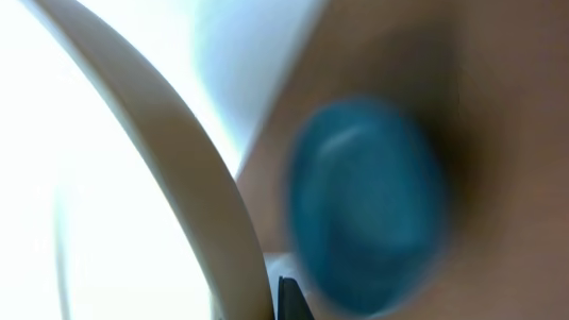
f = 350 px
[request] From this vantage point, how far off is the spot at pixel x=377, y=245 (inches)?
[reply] 14 inches
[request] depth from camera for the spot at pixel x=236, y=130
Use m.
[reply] 0.59 meters
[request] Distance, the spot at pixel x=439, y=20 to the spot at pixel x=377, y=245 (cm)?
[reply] 22 centimeters
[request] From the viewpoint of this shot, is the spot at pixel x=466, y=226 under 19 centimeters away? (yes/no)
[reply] no
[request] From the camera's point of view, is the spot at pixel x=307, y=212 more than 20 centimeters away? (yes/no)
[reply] yes
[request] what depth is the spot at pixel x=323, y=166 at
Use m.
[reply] 0.41 meters
